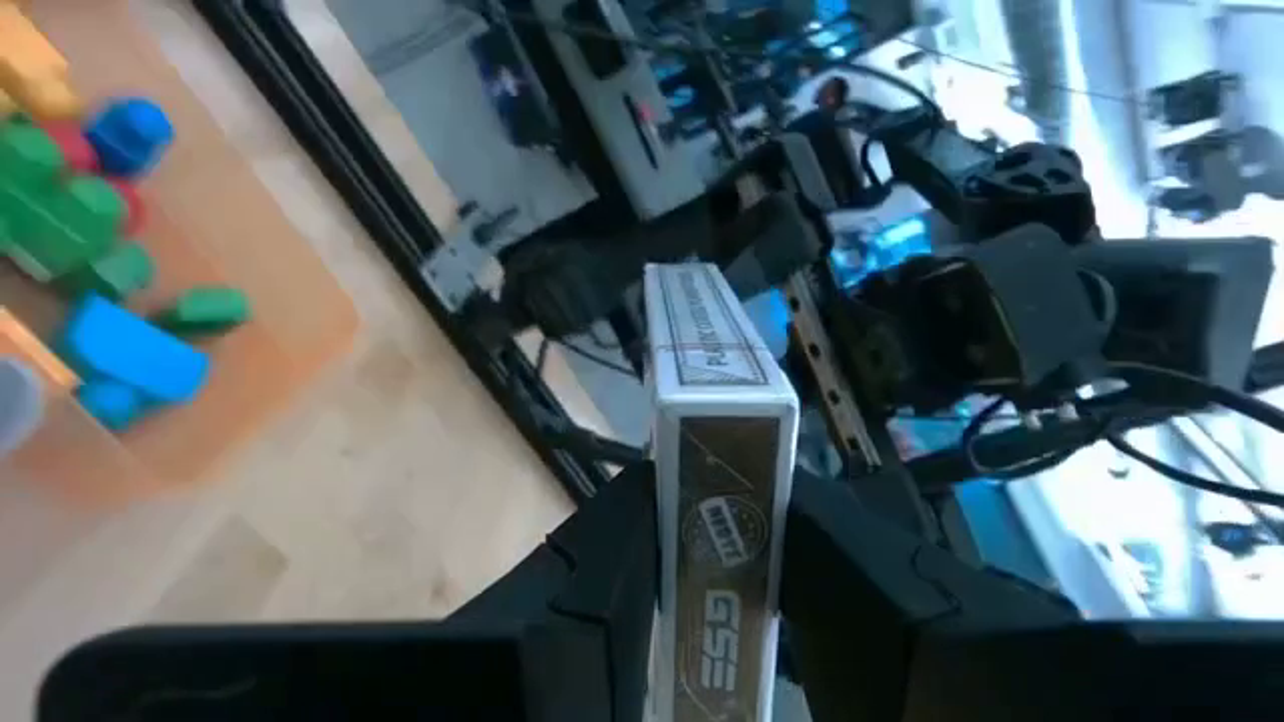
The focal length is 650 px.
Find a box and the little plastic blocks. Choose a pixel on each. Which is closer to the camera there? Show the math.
Box: at (707, 492), depth: about 8.8 cm
Little plastic blocks: at (101, 241), depth: about 33.1 cm
Comparison: 8.8 < 33.1
Closer: box
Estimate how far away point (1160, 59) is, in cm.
326.2
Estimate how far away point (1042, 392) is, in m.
0.220
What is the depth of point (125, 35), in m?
0.371
